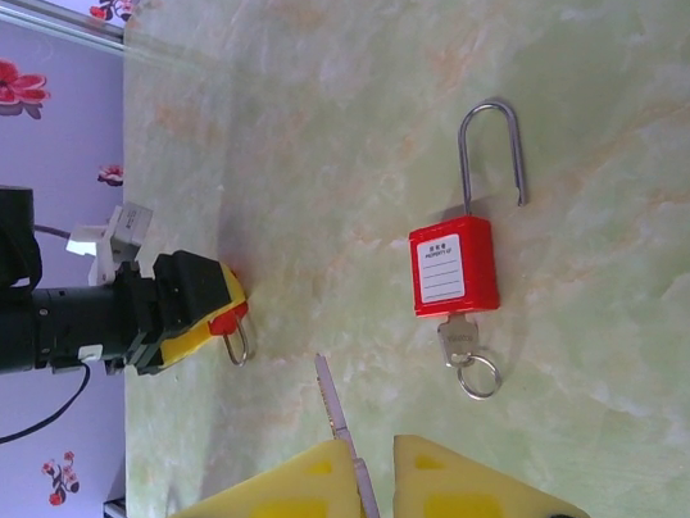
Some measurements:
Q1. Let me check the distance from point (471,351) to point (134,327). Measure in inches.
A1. The straight-line distance between point (471,351) and point (134,327) is 9.4 inches.

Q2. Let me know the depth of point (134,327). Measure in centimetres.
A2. The camera is separated from point (134,327) by 35.7 centimetres.

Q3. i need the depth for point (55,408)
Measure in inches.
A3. Seen from the camera, point (55,408) lies at a depth of 27.9 inches.

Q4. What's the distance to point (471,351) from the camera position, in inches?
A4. The camera sees point (471,351) at a depth of 9.7 inches.

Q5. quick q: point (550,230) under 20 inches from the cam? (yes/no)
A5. yes

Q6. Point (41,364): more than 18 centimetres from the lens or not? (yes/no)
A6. yes

